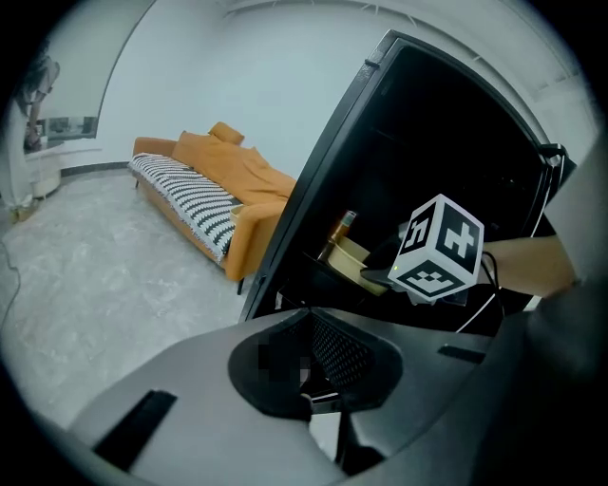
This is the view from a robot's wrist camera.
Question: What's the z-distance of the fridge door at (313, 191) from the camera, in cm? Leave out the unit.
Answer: 18.5

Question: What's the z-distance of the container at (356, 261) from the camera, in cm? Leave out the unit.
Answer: 27.2

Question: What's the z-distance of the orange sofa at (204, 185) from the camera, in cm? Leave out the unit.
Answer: 77.9

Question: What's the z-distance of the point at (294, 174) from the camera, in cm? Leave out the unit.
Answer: 101.5

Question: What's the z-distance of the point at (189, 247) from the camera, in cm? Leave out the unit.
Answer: 74.5

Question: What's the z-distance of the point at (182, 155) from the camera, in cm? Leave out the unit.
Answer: 89.4

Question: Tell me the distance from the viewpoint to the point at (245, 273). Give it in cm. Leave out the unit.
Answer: 61.2

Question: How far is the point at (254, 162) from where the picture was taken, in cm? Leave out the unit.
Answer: 83.6

